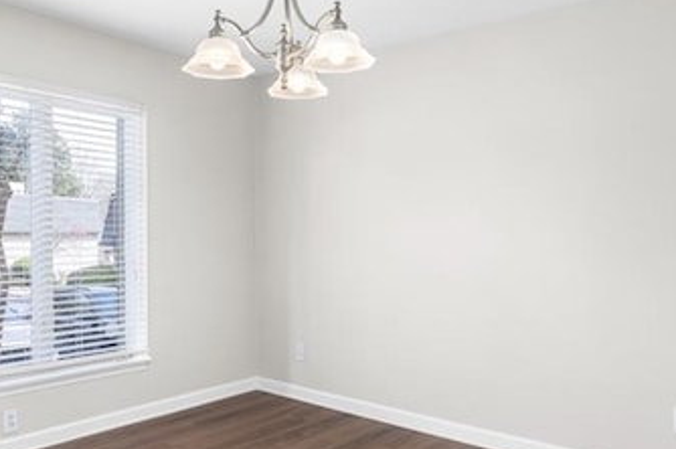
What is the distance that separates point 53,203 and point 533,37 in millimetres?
3043

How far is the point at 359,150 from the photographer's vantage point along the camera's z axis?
14.3 ft

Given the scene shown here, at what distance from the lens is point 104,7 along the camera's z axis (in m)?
3.42

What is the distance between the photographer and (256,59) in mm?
4468

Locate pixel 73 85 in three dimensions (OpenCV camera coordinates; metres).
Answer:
(-1.67, -0.87, 3.69)

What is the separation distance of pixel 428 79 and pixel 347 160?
80 centimetres

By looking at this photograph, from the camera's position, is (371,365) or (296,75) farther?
(371,365)

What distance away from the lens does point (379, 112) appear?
4.25 metres

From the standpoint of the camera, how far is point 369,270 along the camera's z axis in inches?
169

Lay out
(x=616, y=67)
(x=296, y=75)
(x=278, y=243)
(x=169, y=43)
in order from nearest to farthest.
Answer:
(x=296, y=75), (x=616, y=67), (x=169, y=43), (x=278, y=243)

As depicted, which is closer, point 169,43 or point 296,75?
point 296,75

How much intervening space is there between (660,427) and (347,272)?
83.9 inches

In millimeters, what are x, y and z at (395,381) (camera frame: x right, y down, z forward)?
(384, 1097, 4145)

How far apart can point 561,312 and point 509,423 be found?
2.48 feet

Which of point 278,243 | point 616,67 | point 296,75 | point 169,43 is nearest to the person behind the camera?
point 296,75

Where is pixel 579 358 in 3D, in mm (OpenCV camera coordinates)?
(1337, 764, 3444)

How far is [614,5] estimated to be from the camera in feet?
11.2

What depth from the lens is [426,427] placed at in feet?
13.0

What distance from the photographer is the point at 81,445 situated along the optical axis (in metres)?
3.48

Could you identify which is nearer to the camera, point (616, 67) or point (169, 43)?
point (616, 67)

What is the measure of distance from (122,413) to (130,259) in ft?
3.45

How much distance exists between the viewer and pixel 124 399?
3911mm

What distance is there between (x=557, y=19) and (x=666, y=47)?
0.61 meters
